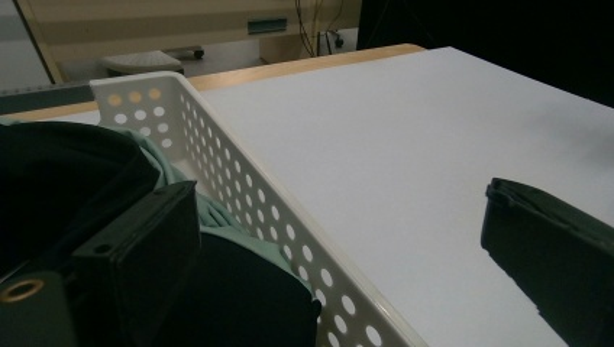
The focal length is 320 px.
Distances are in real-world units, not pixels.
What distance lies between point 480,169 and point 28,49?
4.627 ft

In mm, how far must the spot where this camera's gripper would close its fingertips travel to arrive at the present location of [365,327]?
56

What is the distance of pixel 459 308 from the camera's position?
209mm

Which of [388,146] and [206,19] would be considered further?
[206,19]

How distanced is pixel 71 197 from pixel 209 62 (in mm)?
2045

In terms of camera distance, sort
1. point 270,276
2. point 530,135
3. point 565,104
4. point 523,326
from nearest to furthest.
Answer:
point 270,276
point 523,326
point 530,135
point 565,104

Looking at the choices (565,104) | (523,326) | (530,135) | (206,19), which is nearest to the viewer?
(523,326)

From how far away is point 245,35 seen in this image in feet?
4.918

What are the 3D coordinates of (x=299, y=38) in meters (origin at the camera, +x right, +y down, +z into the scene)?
(-0.049, -0.755, 1.747)

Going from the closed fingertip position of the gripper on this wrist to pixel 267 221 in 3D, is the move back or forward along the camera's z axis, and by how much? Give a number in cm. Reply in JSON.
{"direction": "forward", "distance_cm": 6.4}

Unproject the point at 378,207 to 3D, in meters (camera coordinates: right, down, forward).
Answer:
(0.063, 0.030, 0.278)

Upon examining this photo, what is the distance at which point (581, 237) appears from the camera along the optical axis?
63 mm

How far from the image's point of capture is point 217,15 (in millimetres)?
1375

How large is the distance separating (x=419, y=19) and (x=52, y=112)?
4.399ft

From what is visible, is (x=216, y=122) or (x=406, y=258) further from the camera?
(x=406, y=258)

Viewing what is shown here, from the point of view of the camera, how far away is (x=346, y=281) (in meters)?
0.128

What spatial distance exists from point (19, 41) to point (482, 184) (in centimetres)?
141.7

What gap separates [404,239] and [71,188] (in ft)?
0.763

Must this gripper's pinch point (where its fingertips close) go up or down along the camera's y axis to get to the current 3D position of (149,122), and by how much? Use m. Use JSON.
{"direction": "up", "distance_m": 0.051}

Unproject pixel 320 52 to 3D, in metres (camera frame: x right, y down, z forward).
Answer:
(0.080, -0.749, 1.942)

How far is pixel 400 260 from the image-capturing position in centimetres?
23.5

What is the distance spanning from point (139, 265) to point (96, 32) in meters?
1.449

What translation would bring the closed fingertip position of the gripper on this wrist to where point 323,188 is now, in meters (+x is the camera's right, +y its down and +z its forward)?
(0.005, 0.007, 0.177)

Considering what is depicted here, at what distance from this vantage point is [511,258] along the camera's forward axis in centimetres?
8.0

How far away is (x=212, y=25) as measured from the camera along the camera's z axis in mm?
1387

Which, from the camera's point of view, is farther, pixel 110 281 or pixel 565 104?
pixel 565 104

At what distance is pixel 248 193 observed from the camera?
0.624ft
